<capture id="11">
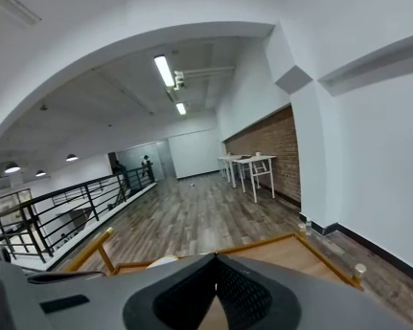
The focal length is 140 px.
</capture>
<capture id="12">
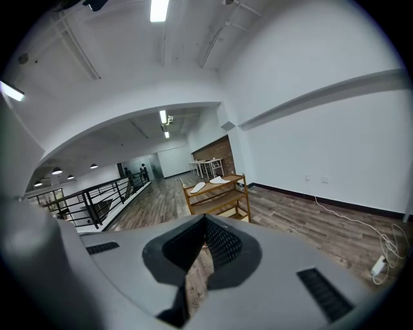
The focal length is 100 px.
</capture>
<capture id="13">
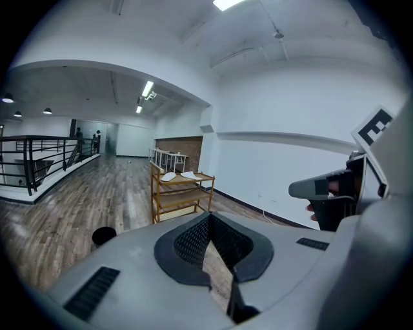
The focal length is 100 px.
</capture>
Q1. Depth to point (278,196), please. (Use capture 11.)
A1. 2.37 metres

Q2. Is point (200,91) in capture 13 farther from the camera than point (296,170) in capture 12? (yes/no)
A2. yes

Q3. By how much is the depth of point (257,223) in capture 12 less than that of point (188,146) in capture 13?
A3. 2.27 metres

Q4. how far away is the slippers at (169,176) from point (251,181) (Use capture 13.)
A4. 1.51 metres

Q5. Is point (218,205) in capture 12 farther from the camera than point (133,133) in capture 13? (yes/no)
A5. no

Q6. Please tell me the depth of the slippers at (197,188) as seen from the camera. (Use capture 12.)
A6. 1.07 metres

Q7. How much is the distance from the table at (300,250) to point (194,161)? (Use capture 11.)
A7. 5.77 metres

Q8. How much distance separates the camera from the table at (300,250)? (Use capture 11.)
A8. 0.33 metres

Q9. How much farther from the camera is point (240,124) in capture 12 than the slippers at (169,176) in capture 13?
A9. 1.00 metres

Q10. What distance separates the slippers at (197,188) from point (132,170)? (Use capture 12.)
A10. 6.39 metres

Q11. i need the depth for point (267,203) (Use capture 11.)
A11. 2.21 metres

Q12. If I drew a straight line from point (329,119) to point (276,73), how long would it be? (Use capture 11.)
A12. 0.70 metres

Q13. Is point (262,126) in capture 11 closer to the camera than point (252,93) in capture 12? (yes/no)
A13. no

